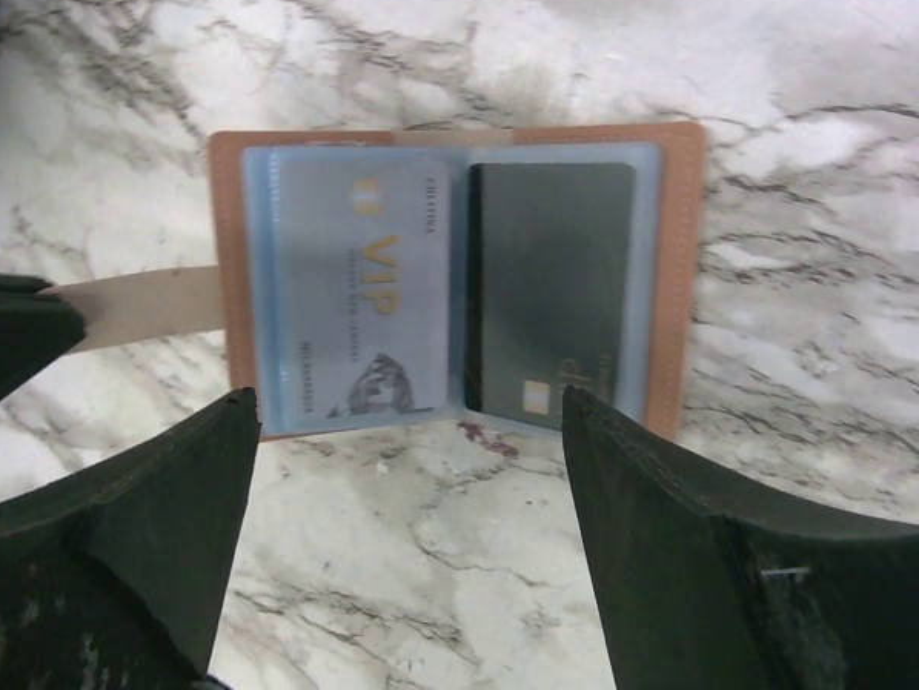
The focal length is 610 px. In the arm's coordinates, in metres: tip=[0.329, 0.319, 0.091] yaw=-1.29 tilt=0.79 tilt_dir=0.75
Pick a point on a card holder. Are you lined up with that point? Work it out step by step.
Card holder: pixel (538, 320)
Going straight down, the gripper lands at: (491, 350)
Offset right in the image: about 0.017 m
Offset up in the image: about 0.011 m
Image right, in the arm's axes = (cos(yaw), sin(yaw)) = (cos(-1.29), sin(-1.29)) = (0.277, -0.961)
Image up, in the arm's axes = (-sin(yaw), cos(yaw)) = (0.961, 0.277)
Move = offset right * image right + offset up * image up = 0.017 * (0.277, -0.961) + 0.011 * (0.961, 0.277) = (0.015, -0.013) m
Goal = tip + move = (0.329, 0.319) + (0.015, -0.013) = (0.344, 0.306) m
Length of the move = sqrt(0.015^2 + (-0.013)^2) = 0.01985 m
Lined up (within 0.02 m)? 0.01985 < 0.02, so yes
